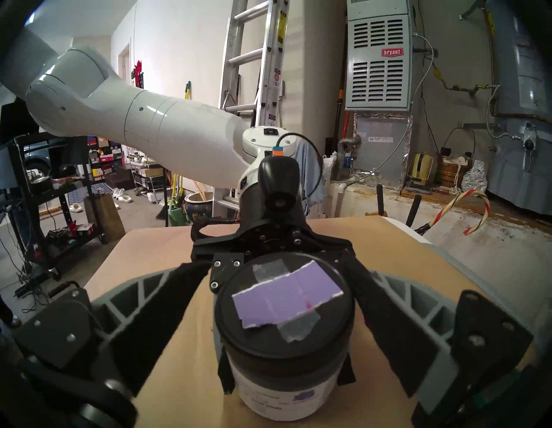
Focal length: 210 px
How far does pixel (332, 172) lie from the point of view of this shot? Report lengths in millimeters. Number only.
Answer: 1410
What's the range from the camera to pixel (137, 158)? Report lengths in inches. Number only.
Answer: 116.2
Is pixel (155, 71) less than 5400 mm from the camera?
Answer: yes
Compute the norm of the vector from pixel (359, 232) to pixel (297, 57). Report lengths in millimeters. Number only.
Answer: 1348
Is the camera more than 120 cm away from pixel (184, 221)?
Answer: yes
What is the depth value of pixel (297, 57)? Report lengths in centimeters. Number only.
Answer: 123.9
